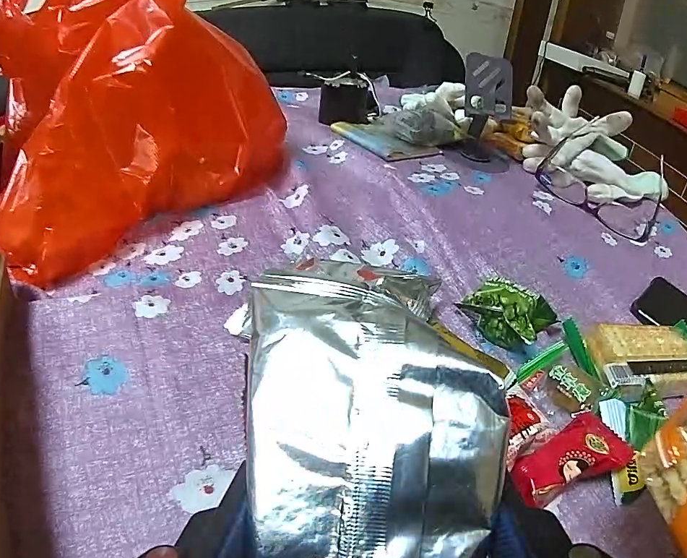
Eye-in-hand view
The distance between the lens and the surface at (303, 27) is 53 inches.
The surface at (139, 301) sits 9 inches from the camera.
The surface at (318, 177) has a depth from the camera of 15 inches.
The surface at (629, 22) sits 45 inches from the camera.
